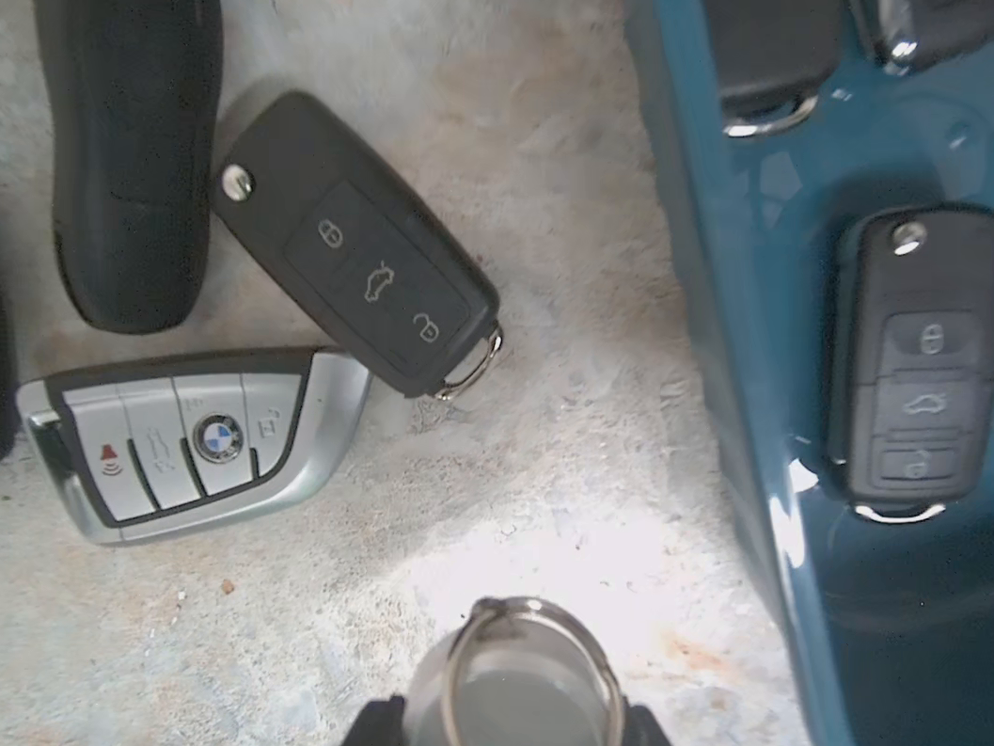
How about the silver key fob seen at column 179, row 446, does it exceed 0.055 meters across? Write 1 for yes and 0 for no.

0

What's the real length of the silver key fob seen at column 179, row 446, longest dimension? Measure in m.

0.069 meters

